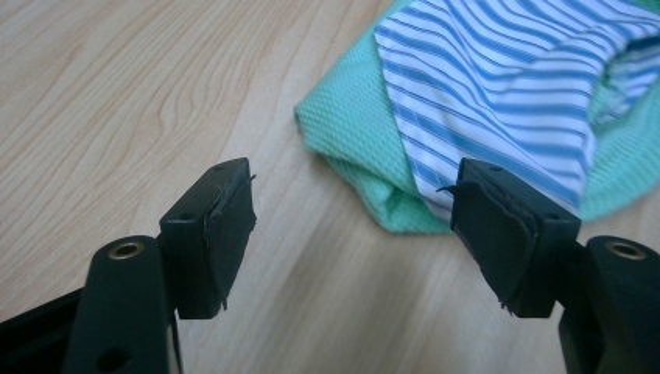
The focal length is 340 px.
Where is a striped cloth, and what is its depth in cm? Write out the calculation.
Position in the image: (495, 64)
Opposite edges: (393, 109), (626, 109)
Size in pixels = 626 - 393 = 233 px
Physical size ≈ 10.0 cm
Depth = focal length · physical size / size in pixels = 340 · 10.0 / 233 = 14.6 cm
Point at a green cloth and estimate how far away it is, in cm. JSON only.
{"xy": [347, 125], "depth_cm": 13.5}
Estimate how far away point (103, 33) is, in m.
0.19
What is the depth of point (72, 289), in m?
0.13
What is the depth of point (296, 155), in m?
0.15
